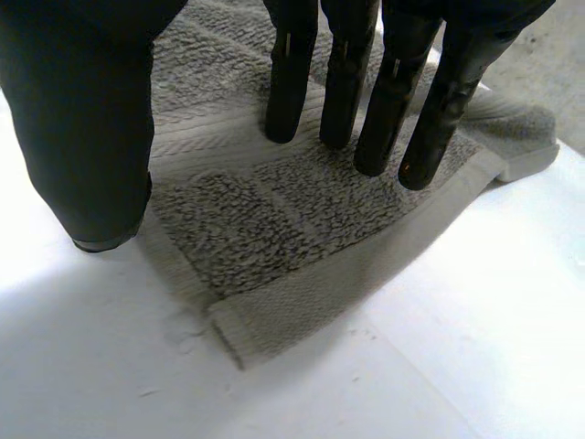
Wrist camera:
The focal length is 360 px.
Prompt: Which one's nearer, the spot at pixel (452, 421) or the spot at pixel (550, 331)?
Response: the spot at pixel (452, 421)

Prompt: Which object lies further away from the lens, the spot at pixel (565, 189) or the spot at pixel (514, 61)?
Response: the spot at pixel (514, 61)

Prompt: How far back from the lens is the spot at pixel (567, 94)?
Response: 49.0 centimeters

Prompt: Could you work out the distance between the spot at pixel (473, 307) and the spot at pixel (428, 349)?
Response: 3.9 centimeters

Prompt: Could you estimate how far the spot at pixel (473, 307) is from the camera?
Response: 15.2 centimeters

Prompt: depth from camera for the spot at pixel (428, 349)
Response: 12.7 centimeters

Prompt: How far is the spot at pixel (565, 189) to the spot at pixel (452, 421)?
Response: 30.8 centimeters

